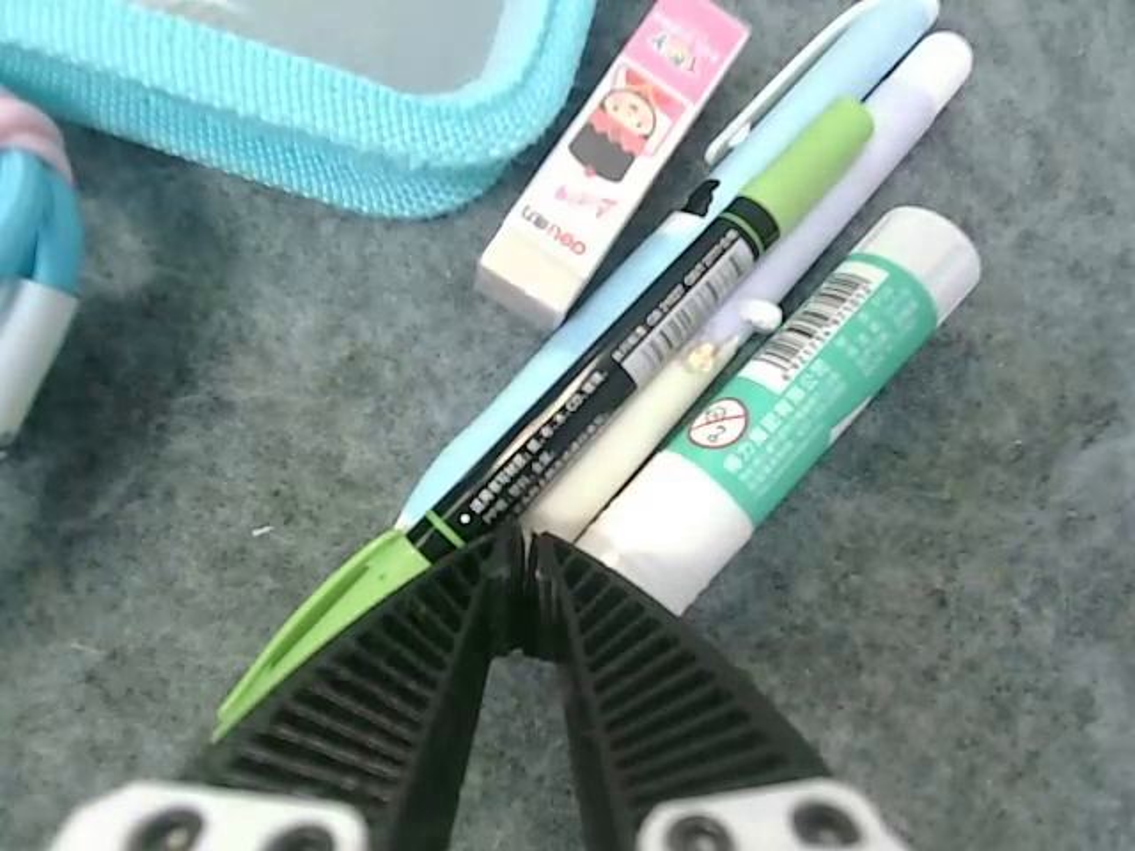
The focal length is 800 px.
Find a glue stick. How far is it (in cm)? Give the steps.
Location: (781, 408)
Edges: (743, 365), (831, 444)
Apparent size = sqrt((831 - 743)^2 + (444 - 365)^2) = 118 px
Physical size ≈ 1.9 cm
Distance from the camera = focal length * physical size / apparent size = 800 * 1.9 / 118 = 12.9 cm
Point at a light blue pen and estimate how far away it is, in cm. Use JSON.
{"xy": [587, 335], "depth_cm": 12.7}
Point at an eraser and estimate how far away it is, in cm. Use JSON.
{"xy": [612, 151], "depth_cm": 12.5}
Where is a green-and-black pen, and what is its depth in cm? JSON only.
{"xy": [657, 321], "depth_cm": 12.3}
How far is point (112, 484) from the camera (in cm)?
12.6
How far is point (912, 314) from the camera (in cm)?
13.1
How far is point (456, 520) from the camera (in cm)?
11.9
